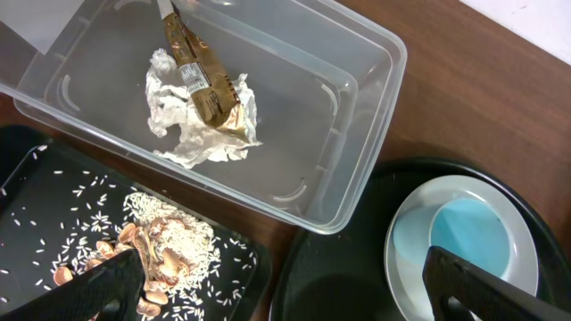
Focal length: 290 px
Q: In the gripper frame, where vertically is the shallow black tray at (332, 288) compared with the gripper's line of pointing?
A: 18.5 centimetres down
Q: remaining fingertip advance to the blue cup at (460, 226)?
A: Around 15.8 centimetres
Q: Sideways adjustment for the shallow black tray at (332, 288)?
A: 4.9 centimetres right
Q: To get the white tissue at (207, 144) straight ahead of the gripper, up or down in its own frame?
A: Down
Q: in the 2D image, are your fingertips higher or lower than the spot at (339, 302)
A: Higher
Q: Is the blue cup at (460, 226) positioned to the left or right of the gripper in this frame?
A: Right
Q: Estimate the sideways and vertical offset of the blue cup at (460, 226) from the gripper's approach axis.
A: 17.4 centimetres right / 11.2 centimetres down
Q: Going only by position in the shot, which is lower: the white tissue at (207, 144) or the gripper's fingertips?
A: The gripper's fingertips
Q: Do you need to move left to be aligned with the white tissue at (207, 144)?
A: Yes
